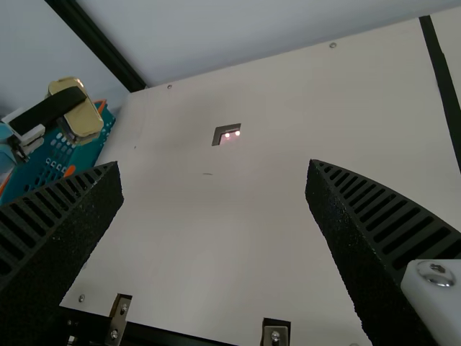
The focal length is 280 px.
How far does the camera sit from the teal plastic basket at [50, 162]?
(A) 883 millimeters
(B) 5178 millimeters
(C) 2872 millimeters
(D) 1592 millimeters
(A) 883 millimeters
